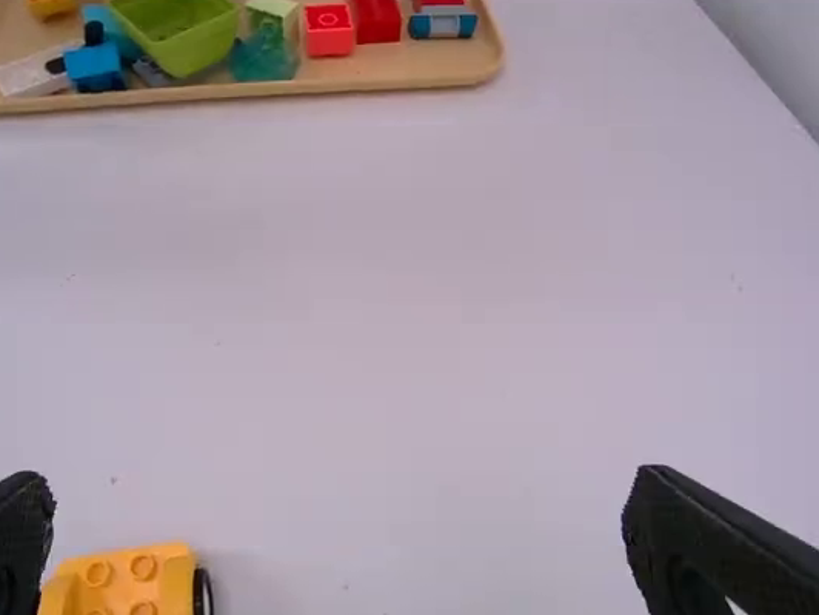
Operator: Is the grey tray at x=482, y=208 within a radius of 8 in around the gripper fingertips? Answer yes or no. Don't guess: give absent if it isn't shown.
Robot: absent
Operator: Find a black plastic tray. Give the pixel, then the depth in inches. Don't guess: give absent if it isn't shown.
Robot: absent
